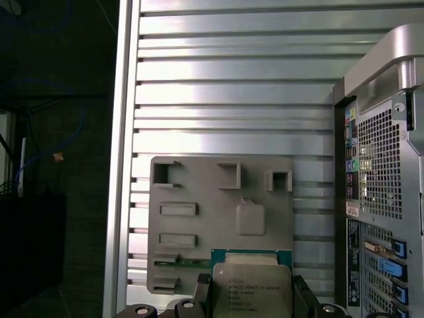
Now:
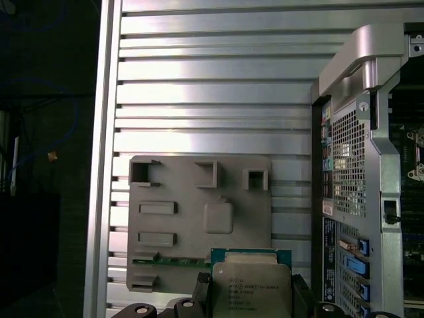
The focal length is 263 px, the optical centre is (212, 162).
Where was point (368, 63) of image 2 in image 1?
[404, 63]
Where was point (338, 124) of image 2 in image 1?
[365, 125]
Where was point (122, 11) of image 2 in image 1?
[140, 11]
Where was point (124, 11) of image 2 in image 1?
[143, 11]
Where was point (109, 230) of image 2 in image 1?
[128, 231]
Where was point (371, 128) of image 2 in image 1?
[408, 129]
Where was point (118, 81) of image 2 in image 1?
[136, 81]
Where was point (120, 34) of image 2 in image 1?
[139, 34]
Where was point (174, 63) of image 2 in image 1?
[194, 64]
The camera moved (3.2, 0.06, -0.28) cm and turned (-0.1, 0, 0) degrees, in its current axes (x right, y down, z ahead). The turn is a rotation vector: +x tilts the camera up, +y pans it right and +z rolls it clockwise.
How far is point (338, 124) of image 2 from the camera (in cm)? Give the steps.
In image 1: (365, 125)
Lens distortion: small
Corrected for the turn = (365, 125) rotated by (0.1, 0, 0) degrees = (365, 125)
Shift in x = 365 - 338 = 27 px
Pixels from centre = 365 - 212 = 153 px
Depth = (focal length * move right - pixels from centre * move ahead) / shift = (263 * 3.2 - 153 * (-0.28)) / 27 = (841.6 - (-42.84)) / 27 = 884.44 / 27 = 32.8 cm
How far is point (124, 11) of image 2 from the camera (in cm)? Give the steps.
In image 1: (143, 11)
Lens distortion: small
Corrected for the turn = (143, 11) rotated by (0.1, 0, 0) degrees = (143, 10)
Shift in x = 143 - 124 = 19 px
Pixels from centre = 143 - 212 = -69 px
Depth = (focal length * move right - pixels from centre * move ahead) / shift = (263 * 3.2 - (-69) * (-0.28)) / 19 = (841.6 - 19.32) / 19 = 822.28 / 19 = 43.3 cm
